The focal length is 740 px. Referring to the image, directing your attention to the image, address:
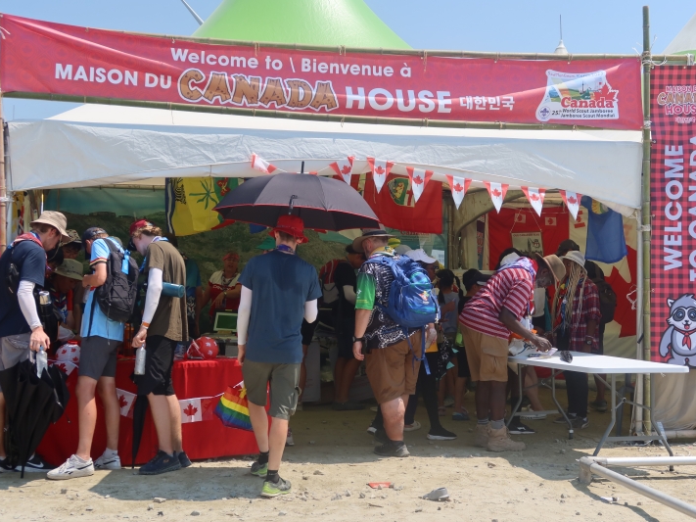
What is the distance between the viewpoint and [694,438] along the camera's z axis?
6.00 meters

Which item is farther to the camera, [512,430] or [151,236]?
[512,430]

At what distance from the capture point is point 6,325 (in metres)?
4.80

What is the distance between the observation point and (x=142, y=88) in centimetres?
560

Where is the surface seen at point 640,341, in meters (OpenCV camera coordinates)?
(2.34, 0.64, 5.89)

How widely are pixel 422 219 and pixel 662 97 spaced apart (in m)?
2.67

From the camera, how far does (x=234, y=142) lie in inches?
218

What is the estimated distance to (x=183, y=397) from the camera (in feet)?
16.8

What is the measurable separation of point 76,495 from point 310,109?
126 inches

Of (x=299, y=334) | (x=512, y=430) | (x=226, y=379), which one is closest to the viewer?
(x=299, y=334)

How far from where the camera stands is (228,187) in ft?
23.7

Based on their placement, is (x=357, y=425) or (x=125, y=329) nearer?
(x=125, y=329)

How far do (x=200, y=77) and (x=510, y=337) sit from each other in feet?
10.3

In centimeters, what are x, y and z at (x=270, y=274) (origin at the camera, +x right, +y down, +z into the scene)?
(-46, 8, 441)

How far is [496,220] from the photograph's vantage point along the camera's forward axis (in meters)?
9.35

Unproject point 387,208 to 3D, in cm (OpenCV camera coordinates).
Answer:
(40, -54, 765)

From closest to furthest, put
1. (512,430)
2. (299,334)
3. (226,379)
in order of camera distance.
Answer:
(299,334)
(226,379)
(512,430)

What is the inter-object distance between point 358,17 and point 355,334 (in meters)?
4.63

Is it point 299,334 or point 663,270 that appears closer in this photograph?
point 299,334

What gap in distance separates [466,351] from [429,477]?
4.16ft

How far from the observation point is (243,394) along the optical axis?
16.1 ft

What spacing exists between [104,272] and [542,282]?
327cm

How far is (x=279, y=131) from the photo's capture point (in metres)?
5.59
